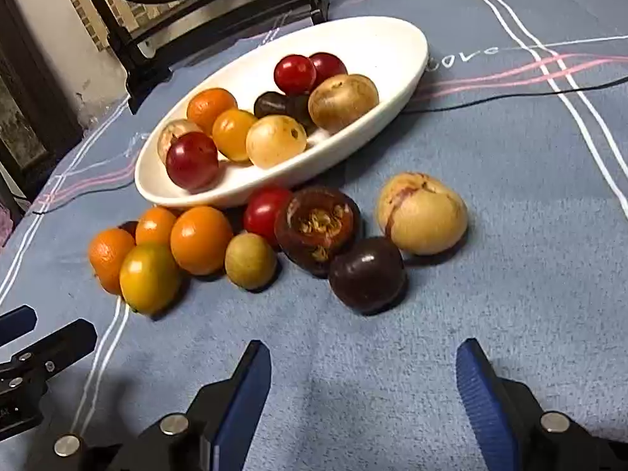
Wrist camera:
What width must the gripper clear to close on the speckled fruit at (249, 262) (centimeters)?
2.6 centimeters

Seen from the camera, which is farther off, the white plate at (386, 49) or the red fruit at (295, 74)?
the white plate

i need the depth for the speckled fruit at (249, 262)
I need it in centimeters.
18.0 centimeters

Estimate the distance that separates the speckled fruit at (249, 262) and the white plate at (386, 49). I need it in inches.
8.9 inches

